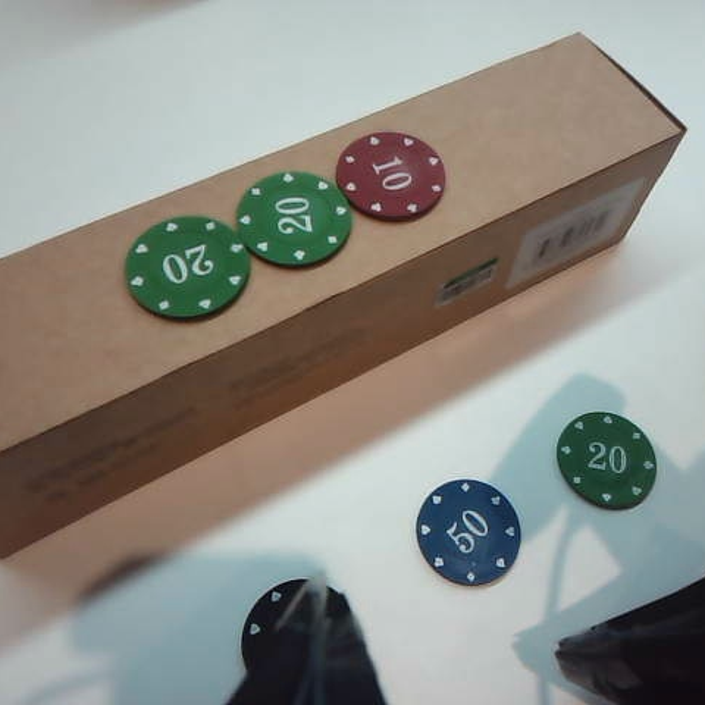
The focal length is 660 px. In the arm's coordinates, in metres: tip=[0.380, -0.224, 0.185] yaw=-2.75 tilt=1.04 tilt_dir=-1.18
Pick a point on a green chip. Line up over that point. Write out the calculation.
Green chip: at (188, 263)
Spot straight below the gripper: (352, 697)
Offset right in the picture ~ -0.055 m
Offset up in the picture ~ 0.118 m
Picture right, in the arm's axes = (cos(yaw), sin(yaw)) = (cos(-2.75), sin(-2.75)) = (-0.924, -0.382)
Picture up, in the arm's axes = (-sin(yaw), cos(yaw)) = (0.382, -0.924)
Move = offset right * picture right + offset up * picture up = -0.055 * (-0.924, -0.382) + 0.118 * (0.382, -0.924) = (0.096, -0.088) m
New position = tip + move = (0.380, -0.224) + (0.096, -0.088) = (0.476, -0.312) m
Length of the move = sqrt(0.096**2 + (-0.088)**2) = 0.130 m
Lined up before moving (within 0.02 m)? 0.130 >= 0.02, so no
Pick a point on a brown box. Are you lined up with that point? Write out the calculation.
Brown box: at (55, 397)
Spot straight below the gripper: (352, 697)
Offset right in the picture ~ -0.087 m
Offset up in the picture ~ 0.072 m
Picture right, in the arm's axes = (cos(yaw), sin(yaw)) = (cos(-2.75), sin(-2.75)) = (-0.924, -0.382)
Picture up, in the arm's axes = (-sin(yaw), cos(yaw)) = (0.382, -0.924)
Move = offset right * picture right + offset up * picture up = -0.087 * (-0.924, -0.382) + 0.072 * (0.382, -0.924) = (0.108, -0.033) m
New position = tip + move = (0.380, -0.224) + (0.108, -0.033) = (0.488, -0.257) m
Length of the move = sqrt(0.108**2 + (-0.033)**2) = 0.113 m
Lined up (within 0.02 m)? 0.113 >= 0.02, so no
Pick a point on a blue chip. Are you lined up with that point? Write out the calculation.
Blue chip: at (466, 525)
Spot straight below the gripper: (352, 697)
Offset right in the picture ~ 0.040 m
Offset up in the picture ~ 0.058 m
Picture right, in the arm's axes = (cos(yaw), sin(yaw)) = (cos(-2.75), sin(-2.75)) = (-0.924, -0.382)
Picture up, in the arm's axes = (-sin(yaw), cos(yaw)) = (0.382, -0.924)
Move = offset right * picture right + offset up * picture up = 0.040 * (-0.924, -0.382) + 0.058 * (0.382, -0.924) = (-0.015, -0.069) m
New position = tip + move = (0.380, -0.224) + (-0.015, -0.069) = (0.365, -0.293) m
Length of the move = sqrt((-0.015)**2 + (-0.069)**2) = 0.071 m
Lined up (within 0.02 m)? 0.071 >= 0.02, so no
